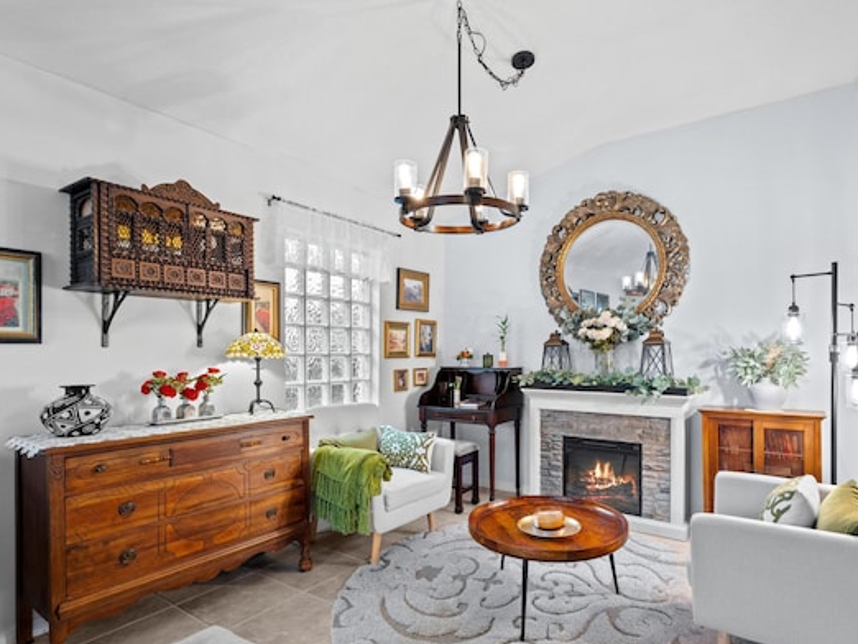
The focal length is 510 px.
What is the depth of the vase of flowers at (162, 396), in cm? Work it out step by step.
Edges: (158, 370), (158, 424)
Actual size ≈ 28.8 cm
Size in pixels = 424 - 370 = 54 px
Distance from the camera = focal length · actual size / size in pixels = 510 · 28.8 / 54 = 272.0 cm
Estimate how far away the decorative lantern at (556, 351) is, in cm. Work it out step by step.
Edges: (557, 331), (557, 370)
Actual size ≈ 35.4 cm
Size in pixels = 370 - 331 = 39 px
Distance from the camera = focal length · actual size / size in pixels = 510 · 35.4 / 39 = 462.9 cm
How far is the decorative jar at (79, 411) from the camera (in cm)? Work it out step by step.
Edges: (40, 414), (111, 413)
Actual size ≈ 32.6 cm
Size in pixels = √((111 - 40)² + (414 - 413)²) = 71 px
Distance from the camera = focal length · actual size / size in pixels = 510 · 32.6 / 71 = 234.2 cm
